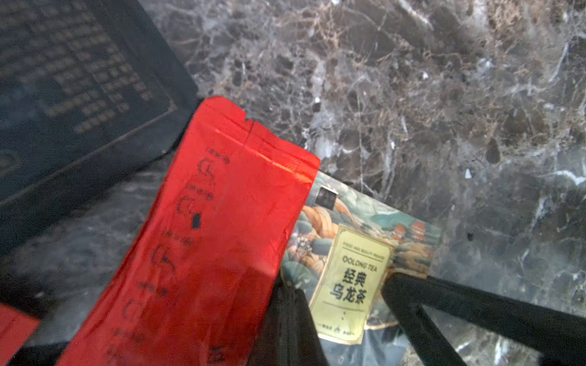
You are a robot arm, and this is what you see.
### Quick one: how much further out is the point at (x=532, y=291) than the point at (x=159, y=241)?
0.111 metres.

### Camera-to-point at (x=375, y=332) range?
0.120 metres.

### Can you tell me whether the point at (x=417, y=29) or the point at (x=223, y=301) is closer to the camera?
The point at (x=223, y=301).

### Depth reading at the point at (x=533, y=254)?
0.178 metres.

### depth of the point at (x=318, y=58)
0.099 metres.

